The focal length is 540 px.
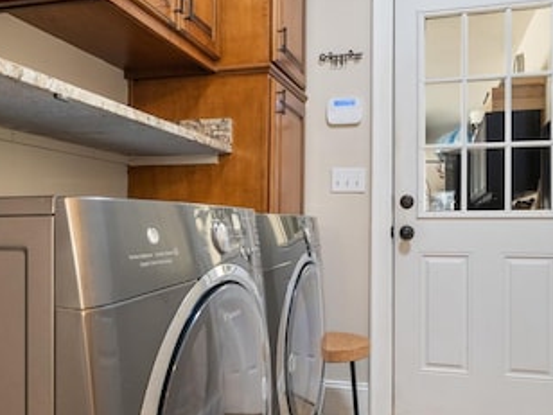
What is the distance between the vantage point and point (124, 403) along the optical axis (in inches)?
28.0

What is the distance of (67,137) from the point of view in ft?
5.60

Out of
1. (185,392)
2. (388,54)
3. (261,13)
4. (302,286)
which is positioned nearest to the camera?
(185,392)

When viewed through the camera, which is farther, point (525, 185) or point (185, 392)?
point (525, 185)

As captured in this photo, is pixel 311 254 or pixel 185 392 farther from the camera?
pixel 311 254

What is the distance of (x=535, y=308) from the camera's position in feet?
7.48

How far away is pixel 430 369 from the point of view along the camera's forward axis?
2.41 meters

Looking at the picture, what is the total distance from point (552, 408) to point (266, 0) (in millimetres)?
2035

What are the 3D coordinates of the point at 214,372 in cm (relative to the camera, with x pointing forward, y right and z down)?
(100, -11, 31)

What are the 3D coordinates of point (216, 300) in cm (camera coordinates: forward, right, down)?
(98, -11, 17)

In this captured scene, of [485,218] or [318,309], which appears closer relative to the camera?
[318,309]

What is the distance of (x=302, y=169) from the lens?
2514 mm

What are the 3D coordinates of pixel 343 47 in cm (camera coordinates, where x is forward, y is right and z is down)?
(251, 32, -75)

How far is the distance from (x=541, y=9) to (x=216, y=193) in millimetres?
1614

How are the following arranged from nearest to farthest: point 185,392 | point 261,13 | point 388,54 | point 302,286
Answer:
point 185,392 → point 302,286 → point 261,13 → point 388,54

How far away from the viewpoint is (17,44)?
1.57 meters

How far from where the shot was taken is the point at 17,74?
103 centimetres

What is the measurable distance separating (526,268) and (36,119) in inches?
77.8

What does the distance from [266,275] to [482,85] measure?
153cm

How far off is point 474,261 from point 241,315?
5.12 feet

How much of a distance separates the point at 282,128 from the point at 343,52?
603 millimetres

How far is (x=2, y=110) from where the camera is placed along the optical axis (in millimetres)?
1308

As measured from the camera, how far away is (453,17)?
2.41 meters
